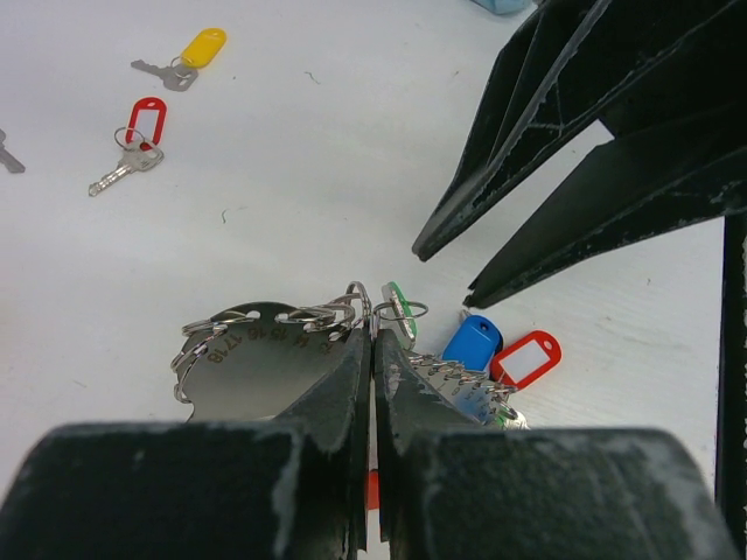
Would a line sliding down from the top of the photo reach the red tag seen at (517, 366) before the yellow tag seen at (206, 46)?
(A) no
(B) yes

(A) no

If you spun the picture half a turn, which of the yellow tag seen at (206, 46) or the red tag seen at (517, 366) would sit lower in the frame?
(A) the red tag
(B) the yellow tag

(B) the yellow tag

